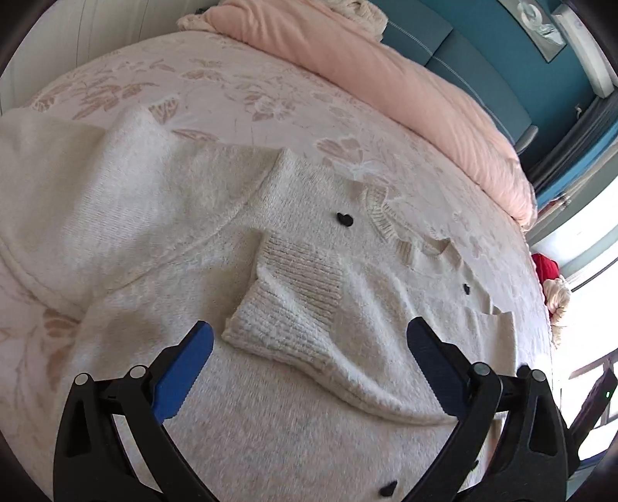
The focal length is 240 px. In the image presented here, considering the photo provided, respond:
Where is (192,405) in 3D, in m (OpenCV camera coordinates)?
(-0.069, 0.092, 0.107)

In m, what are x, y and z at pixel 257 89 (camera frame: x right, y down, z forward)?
(-0.085, -0.265, 0.319)

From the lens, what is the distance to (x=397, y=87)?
49.8 cm

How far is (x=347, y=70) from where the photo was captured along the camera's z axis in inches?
18.78

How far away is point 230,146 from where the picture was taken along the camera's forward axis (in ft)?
0.752

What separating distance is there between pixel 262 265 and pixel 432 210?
342 mm

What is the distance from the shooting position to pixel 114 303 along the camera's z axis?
0.377 ft

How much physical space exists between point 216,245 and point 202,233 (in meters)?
0.015

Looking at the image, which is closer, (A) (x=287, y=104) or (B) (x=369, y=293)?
(B) (x=369, y=293)

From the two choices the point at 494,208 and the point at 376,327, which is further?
the point at 494,208

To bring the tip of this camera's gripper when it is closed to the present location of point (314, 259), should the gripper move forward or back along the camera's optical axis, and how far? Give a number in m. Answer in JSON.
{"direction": "forward", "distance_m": 0.052}

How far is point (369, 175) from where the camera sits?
12.92 inches

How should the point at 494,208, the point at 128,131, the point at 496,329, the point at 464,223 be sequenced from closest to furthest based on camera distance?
1. the point at 128,131
2. the point at 496,329
3. the point at 464,223
4. the point at 494,208

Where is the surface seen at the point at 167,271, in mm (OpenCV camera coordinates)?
(-99, 14, 145)

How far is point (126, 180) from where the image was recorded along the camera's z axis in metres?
0.154

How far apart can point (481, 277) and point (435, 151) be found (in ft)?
1.469

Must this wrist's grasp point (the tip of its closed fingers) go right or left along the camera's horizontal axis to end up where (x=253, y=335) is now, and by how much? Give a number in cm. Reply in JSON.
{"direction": "left", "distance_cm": 3.3}

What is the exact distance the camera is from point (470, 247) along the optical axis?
0.400 meters

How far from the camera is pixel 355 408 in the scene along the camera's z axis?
148mm

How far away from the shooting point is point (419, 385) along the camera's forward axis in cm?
17.4

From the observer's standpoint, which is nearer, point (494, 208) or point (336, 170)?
point (336, 170)

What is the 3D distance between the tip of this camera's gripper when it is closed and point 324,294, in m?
0.045

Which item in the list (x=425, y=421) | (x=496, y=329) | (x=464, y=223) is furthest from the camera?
(x=464, y=223)

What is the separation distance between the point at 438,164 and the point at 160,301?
0.676m

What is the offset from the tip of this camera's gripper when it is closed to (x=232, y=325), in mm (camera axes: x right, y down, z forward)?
(-46, 11, 5)

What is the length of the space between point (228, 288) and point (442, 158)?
0.744 meters

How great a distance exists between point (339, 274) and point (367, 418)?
4.71 inches
